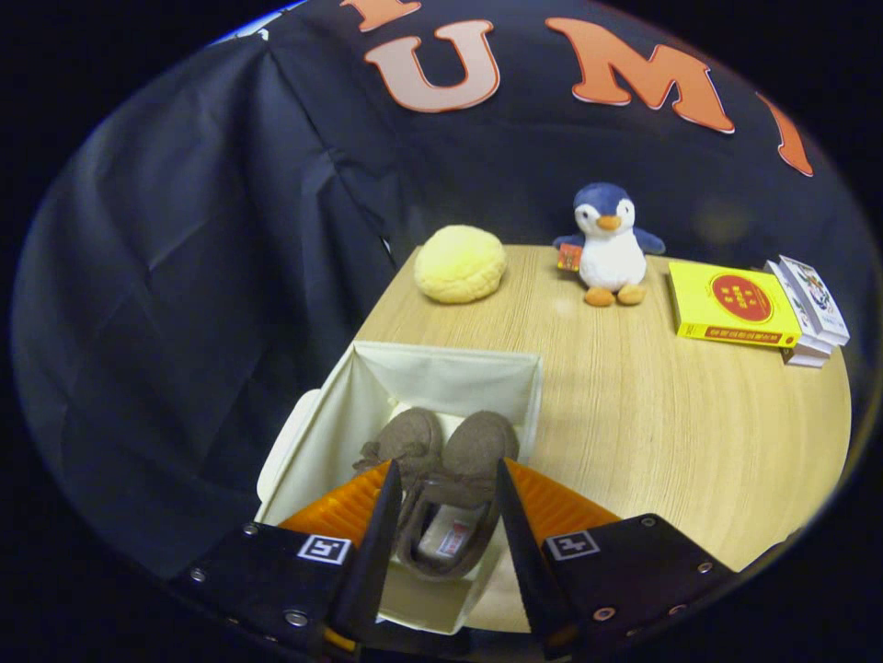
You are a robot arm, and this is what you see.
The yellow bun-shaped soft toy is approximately 16 centimetres in width.
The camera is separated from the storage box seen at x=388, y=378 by 32 centimetres.
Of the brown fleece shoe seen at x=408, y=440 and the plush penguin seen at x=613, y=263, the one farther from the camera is the plush penguin.
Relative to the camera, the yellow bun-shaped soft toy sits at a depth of 48 centimetres.
